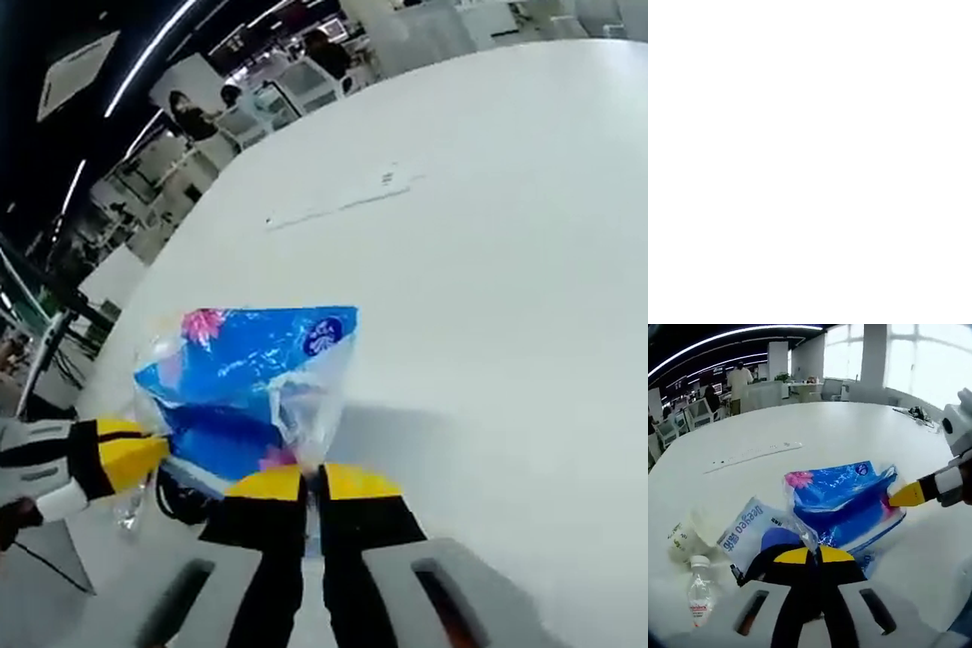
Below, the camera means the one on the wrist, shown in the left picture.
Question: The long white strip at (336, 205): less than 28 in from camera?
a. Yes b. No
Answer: a

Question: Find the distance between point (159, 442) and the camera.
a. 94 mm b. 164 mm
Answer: b

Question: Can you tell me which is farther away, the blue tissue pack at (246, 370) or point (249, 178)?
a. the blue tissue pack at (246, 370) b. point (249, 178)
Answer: b

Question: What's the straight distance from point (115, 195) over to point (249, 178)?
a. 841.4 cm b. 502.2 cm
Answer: b

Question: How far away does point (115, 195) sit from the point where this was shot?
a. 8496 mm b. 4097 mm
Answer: b

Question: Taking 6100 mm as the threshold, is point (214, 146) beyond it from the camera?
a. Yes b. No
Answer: b

